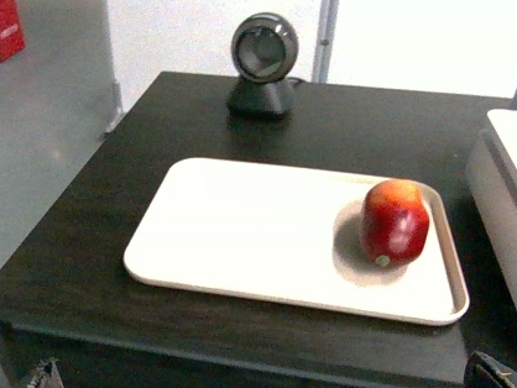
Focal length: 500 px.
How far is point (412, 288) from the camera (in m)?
0.445
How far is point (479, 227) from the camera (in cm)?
51.7
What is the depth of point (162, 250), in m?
0.486
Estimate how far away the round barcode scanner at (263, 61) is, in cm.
65.2
